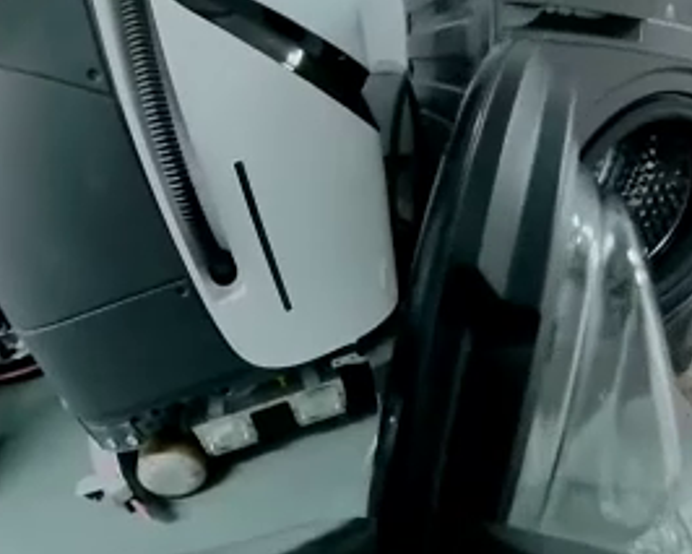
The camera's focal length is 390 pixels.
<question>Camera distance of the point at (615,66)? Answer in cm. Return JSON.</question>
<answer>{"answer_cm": 39.3}</answer>
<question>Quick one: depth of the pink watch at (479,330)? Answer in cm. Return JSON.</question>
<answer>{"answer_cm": null}</answer>
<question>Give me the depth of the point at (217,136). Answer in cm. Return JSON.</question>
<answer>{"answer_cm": 50.3}</answer>
